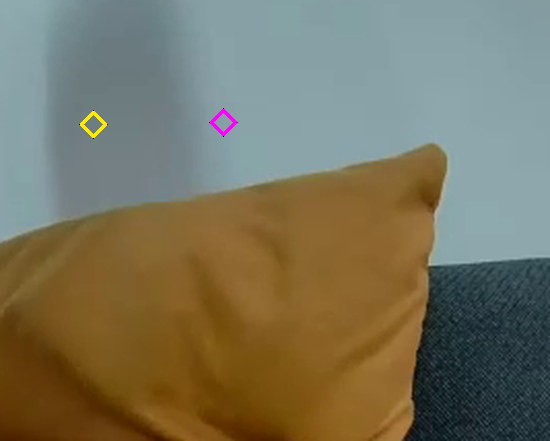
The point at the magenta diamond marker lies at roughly 27.7 cm from the camera.
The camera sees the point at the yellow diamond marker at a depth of 31.6 cm.
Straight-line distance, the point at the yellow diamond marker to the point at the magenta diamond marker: 15.9 cm.
